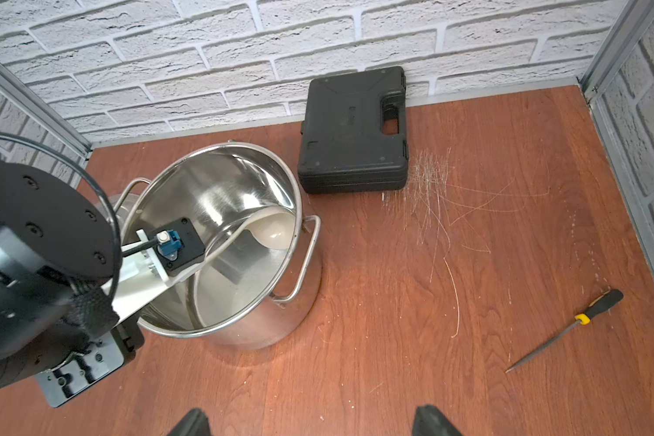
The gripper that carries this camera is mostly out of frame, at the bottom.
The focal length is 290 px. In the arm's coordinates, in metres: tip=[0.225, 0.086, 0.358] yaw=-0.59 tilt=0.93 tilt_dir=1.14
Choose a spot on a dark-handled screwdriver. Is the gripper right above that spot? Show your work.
Dark-handled screwdriver: at (566, 329)
Spot straight below the gripper: (368, 414)
Error right in the image: about 0.266 m
Error up in the image: about 0.095 m
Image right, in the arm's axes = (cos(yaw), sin(yaw)) = (cos(-0.59), sin(-0.59)) = (0.831, -0.556)
Image up, in the arm's axes = (-sin(yaw), cos(yaw)) = (0.556, 0.831)
Move = error right * image right + error up * image up = 0.266 * (0.831, -0.556) + 0.095 * (0.556, 0.831) = (0.274, -0.069) m
Goal = tip + move = (0.225, 0.086) + (0.274, -0.069) = (0.499, 0.017) m
Length of the move = sqrt(0.274^2 + (-0.069)^2) = 0.283 m
Lined up (within 0.02 m)? 0.283 >= 0.02, so no
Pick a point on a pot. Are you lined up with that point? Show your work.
Pot: at (254, 327)
Spot straight below the gripper: (368, 414)
Error right in the image: about -0.130 m
Error up in the image: about 0.091 m
Image right, in the arm's axes = (cos(yaw), sin(yaw)) = (cos(-0.59), sin(-0.59)) = (0.831, -0.556)
Image up, in the arm's axes = (-sin(yaw), cos(yaw)) = (0.556, 0.831)
Move = error right * image right + error up * image up = -0.130 * (0.831, -0.556) + 0.091 * (0.556, 0.831) = (-0.057, 0.148) m
Goal = tip + move = (0.225, 0.086) + (-0.057, 0.148) = (0.168, 0.234) m
Length of the move = sqrt((-0.057)^2 + 0.148^2) = 0.159 m
Lined up (within 0.02 m)? 0.159 >= 0.02, so no
